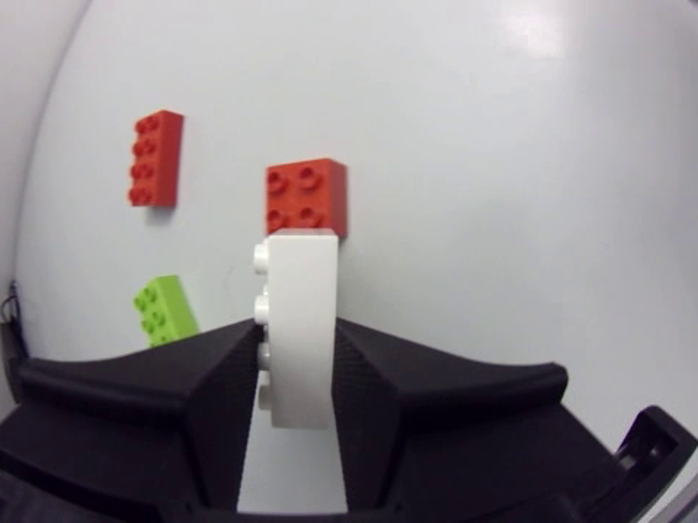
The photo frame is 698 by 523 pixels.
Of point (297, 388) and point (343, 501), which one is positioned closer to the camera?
point (297, 388)

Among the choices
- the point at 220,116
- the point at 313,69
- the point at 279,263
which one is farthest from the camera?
the point at 220,116

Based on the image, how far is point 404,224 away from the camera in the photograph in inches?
5.33

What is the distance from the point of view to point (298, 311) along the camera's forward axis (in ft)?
0.332

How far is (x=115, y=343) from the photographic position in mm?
241

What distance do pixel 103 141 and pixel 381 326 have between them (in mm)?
297

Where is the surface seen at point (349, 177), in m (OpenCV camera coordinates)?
(0.001, -0.037, 0.143)

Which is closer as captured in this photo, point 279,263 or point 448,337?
point 279,263

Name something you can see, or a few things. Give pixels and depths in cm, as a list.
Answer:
- lime brick (165, 308): 17.4 cm
- white brick (297, 291): 9.9 cm
- red square brick (307, 195): 13.1 cm
- long red brick (156, 157): 17.1 cm

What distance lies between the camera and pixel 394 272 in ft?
0.455

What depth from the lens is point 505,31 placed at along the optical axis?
0.107m

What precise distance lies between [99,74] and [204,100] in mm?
221

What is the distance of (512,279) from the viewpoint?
0.393 ft

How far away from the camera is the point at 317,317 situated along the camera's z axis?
10.2cm

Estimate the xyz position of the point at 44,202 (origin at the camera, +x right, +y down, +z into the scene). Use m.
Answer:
(-0.446, -0.080, 0.328)

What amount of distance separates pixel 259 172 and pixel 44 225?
429mm

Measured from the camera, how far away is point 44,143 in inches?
13.24

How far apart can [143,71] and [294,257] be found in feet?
0.813
